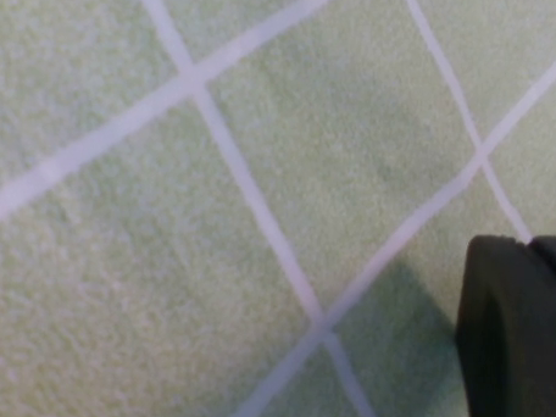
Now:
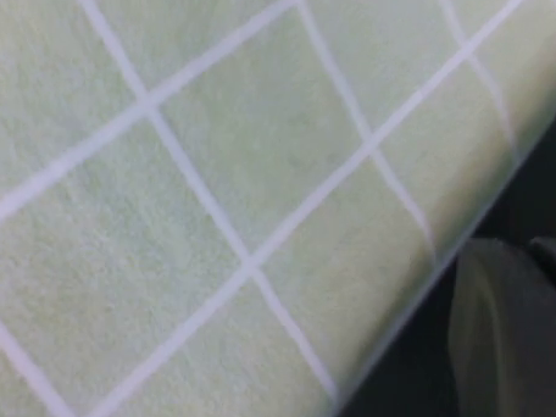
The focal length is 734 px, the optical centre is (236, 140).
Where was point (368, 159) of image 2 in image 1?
[479, 174]
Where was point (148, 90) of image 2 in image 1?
[194, 60]
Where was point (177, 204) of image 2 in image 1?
[226, 232]
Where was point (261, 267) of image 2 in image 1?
[335, 329]
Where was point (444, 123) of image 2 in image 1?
out of view
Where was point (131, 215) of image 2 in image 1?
[159, 248]
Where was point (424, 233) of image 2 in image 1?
hidden
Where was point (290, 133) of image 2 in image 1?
[382, 135]
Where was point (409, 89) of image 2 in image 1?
[524, 84]
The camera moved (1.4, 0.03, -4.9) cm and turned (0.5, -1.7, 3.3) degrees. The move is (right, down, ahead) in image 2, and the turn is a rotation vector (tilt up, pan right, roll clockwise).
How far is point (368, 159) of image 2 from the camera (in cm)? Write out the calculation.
In image 1: (479, 174)
Lens distortion: small
Corrected for the turn = (479, 174) rotated by (-0.5, 1.7, -3.3) degrees = (505, 166)
Shift in x = 505 - 368 = 137 px
Pixels from centre = 505 - 236 = 269 px
Depth = (focal length * move right - pixels from centre * move ahead) / shift = (734 * 1.4 - 269 * (-4.9)) / 137 = (1027.6 - (-1318.1)) / 137 = 2345.7 / 137 = 17.1 cm
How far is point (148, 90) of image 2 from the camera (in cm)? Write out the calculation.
In image 1: (194, 60)
Lens distortion: small
Corrected for the turn = (194, 60) rotated by (-0.5, 1.7, -3.3) degrees = (211, 68)
Shift in x = 211 - 148 = 63 px
Pixels from centre = 211 - 236 = -25 px
Depth = (focal length * move right - pixels from centre * move ahead) / shift = (734 * 1.4 - (-25) * (-4.9)) / 63 = (1027.6 - 122.5) / 63 = 905.1 / 63 = 14.4 cm
